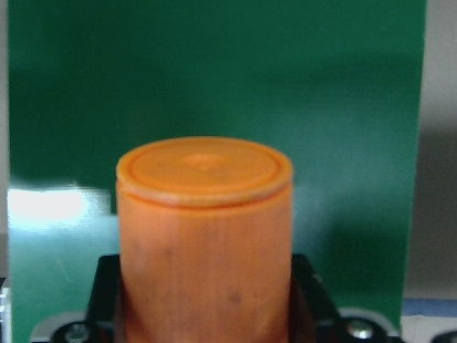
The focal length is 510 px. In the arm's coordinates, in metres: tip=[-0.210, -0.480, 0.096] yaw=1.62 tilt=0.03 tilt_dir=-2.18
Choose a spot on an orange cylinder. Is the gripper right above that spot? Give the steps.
Orange cylinder: at (206, 200)
Spot straight below the gripper: (197, 247)
Gap right in the image ≈ 0.000 m
Gap up in the image ≈ 0.038 m
Image right, in the arm's axes = (cos(yaw), sin(yaw)) = (cos(1.62), sin(1.62)) = (-0.049, 0.999)
Image up, in the arm's axes = (-sin(yaw), cos(yaw)) = (-0.999, -0.049)
Move = gap right × image right + gap up × image up = 0.000 × (-0.049, 0.999) + 0.038 × (-0.999, -0.049) = (-0.038, -0.002) m
Goal = tip + move = (-0.210, -0.480) + (-0.038, -0.002) = (-0.248, -0.482) m
Distance to move = √((-0.038)² + (-0.002)²) = 0.038 m
Lined up (within 0.02 m)? 0.038 ≥ 0.02, so no
